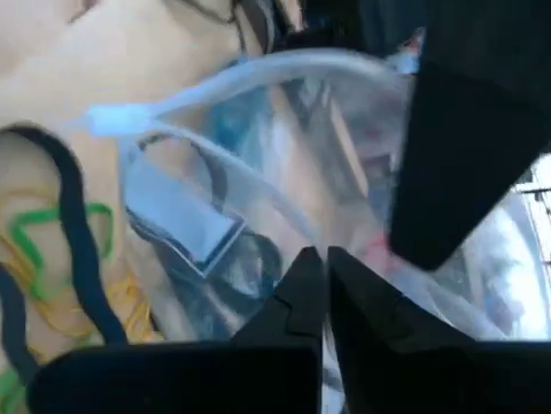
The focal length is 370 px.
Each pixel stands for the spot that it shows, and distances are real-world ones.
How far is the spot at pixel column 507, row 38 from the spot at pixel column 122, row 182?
23.6 centimeters
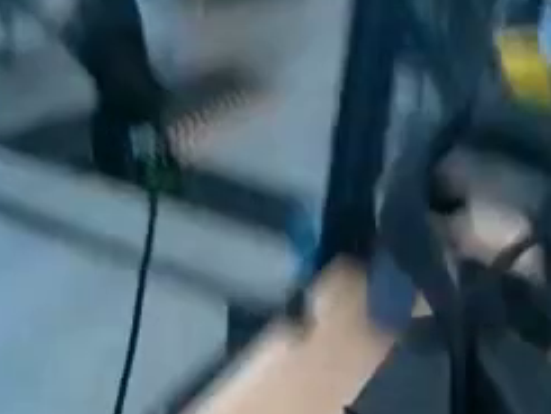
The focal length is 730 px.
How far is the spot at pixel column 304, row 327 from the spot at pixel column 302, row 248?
10.8 centimeters
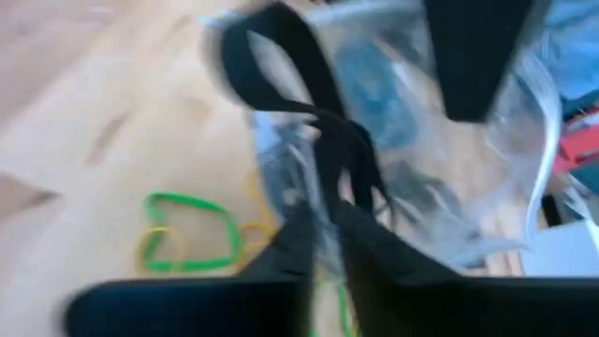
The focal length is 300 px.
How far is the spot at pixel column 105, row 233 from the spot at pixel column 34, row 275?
3.3 centimeters
